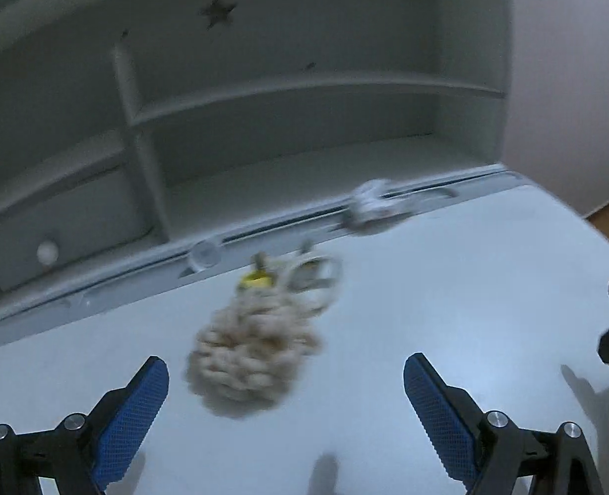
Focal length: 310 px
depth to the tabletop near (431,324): 7.7 in.
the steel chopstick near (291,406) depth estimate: No steel chopstick in this image.
